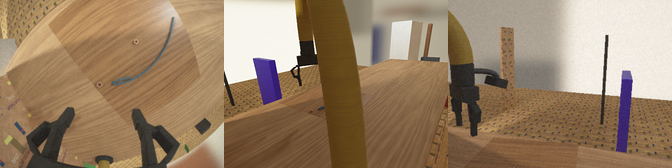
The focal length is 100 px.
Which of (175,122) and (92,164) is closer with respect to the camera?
(175,122)

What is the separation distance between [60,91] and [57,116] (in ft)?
0.34

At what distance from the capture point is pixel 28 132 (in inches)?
10.40

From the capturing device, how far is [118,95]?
0.25m

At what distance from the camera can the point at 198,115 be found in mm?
299

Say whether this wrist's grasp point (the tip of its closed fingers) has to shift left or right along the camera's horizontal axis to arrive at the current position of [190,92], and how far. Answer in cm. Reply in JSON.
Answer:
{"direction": "right", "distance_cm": 28.3}

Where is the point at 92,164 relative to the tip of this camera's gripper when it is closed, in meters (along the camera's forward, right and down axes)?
(0.285, -0.099, 0.422)

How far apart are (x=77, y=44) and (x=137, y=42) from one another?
136mm

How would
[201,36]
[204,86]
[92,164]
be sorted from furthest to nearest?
[92,164]
[204,86]
[201,36]

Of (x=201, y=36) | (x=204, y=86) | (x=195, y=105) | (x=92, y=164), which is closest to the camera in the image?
(x=201, y=36)

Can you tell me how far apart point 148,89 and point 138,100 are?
1.61 inches

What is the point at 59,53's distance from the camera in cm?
20.5

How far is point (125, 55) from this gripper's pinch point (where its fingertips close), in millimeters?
145

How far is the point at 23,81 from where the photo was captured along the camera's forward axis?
0.743 feet

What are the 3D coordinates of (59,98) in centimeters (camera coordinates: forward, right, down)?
(24.8, -15.3, 4.1)

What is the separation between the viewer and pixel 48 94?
24.3cm

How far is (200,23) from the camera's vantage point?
0.17 m

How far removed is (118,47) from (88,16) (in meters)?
0.10

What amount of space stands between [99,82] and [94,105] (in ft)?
0.23

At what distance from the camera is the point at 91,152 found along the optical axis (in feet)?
1.15

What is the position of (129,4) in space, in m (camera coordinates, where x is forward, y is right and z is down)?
(0.167, 0.041, -0.184)

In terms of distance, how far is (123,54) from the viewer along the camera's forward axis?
211mm

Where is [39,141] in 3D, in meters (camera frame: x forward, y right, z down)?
(0.066, -0.074, 0.058)

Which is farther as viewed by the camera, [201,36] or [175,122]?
[175,122]

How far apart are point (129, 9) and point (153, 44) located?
9.9 centimetres

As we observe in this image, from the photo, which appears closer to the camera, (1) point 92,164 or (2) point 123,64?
(2) point 123,64

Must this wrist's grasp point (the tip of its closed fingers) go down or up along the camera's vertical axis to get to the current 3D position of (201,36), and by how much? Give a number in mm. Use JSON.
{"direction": "up", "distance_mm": 192}
